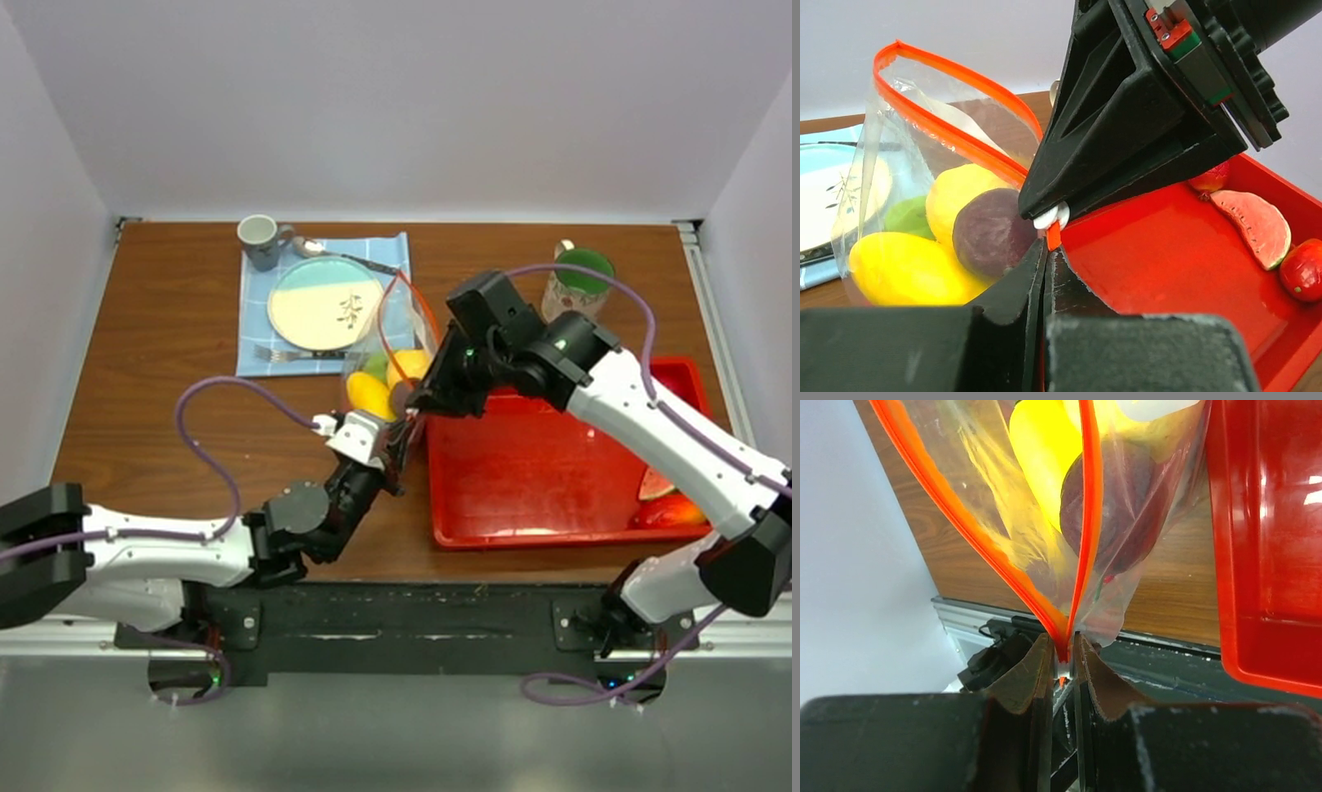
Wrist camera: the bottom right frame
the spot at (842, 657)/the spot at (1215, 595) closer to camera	The spot at (1215, 595).
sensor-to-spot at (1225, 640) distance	26.5 centimeters.
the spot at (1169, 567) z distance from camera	34.9 centimeters.
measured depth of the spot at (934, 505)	55.0 centimeters.
